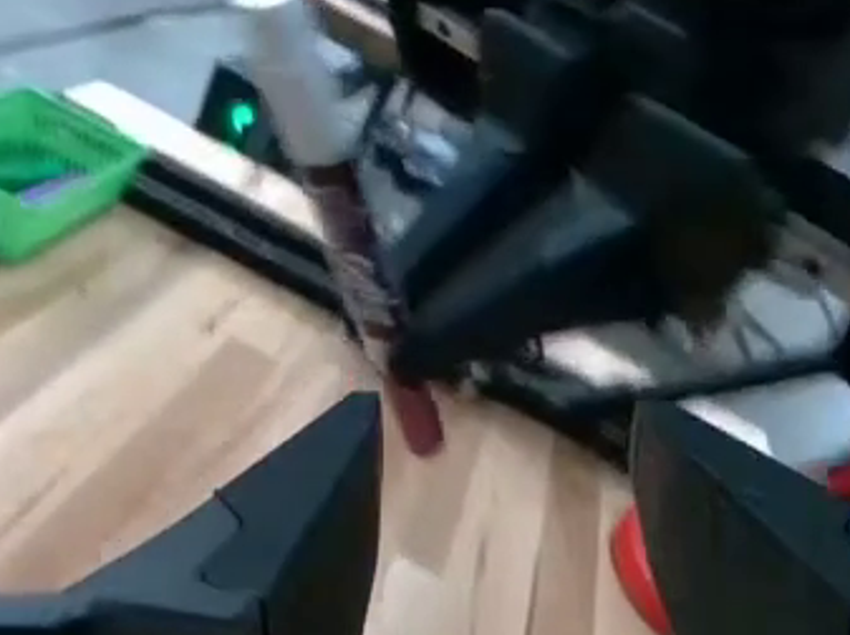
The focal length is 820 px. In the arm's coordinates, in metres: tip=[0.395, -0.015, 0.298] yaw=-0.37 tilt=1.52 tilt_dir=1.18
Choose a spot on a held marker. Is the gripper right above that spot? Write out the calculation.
Held marker: pixel (351, 250)
Spot straight below the gripper: below the image
Offset right in the image: about -0.030 m
Offset up in the image: about 0.046 m
Image right, in the arm's axes = (cos(yaw), sin(yaw)) = (cos(-0.37), sin(-0.37)) = (0.932, -0.362)
Image up, in the arm's axes = (-sin(yaw), cos(yaw)) = (0.362, 0.932)
Move = offset right * image right + offset up * image up = -0.030 * (0.932, -0.362) + 0.046 * (0.362, 0.932) = (-0.011, 0.054) m
Target = tip + move = (0.395, -0.015) + (-0.011, 0.054) = (0.384, 0.039) m
Length of the move = sqrt((-0.011)^2 + 0.054^2) = 0.055 m
Lined up (within 0.02 m)? 0.055 >= 0.02, so no
